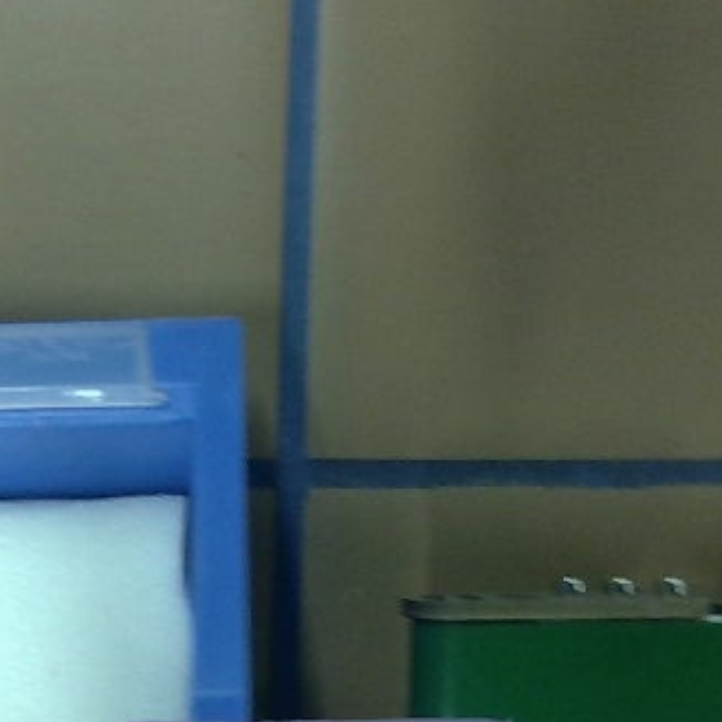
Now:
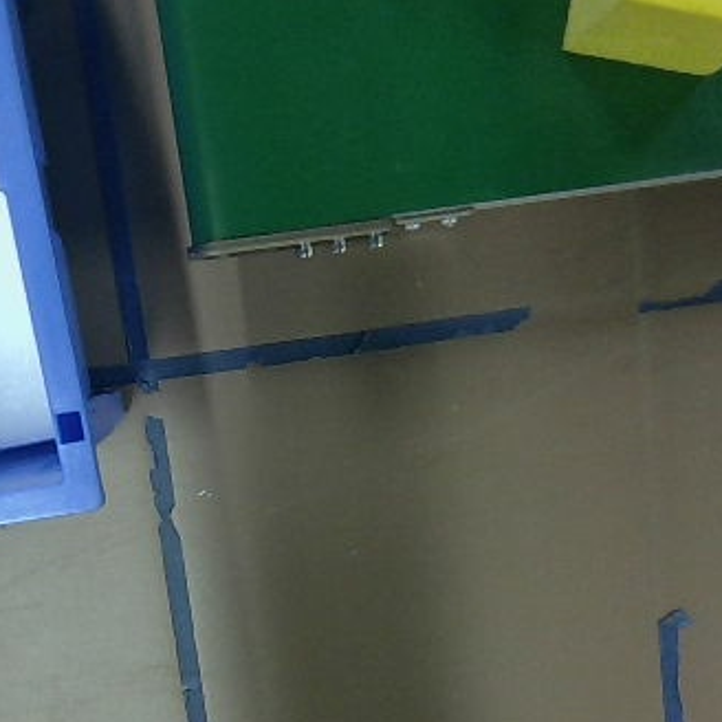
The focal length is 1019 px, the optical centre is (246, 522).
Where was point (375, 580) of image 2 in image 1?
out of view
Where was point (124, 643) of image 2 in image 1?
out of view
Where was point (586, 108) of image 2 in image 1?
out of view
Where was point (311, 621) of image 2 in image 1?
out of view
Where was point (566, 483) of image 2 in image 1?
out of view
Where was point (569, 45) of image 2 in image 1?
out of view
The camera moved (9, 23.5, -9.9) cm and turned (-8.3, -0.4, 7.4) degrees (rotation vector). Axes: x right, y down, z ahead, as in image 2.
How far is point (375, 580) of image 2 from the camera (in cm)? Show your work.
Match in image 1: out of view, so can't triangulate
Depth by eye ≈ 50.2 cm
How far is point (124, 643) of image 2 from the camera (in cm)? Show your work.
Match in image 1: out of view, so can't triangulate
Depth by eye ≈ 50.4 cm
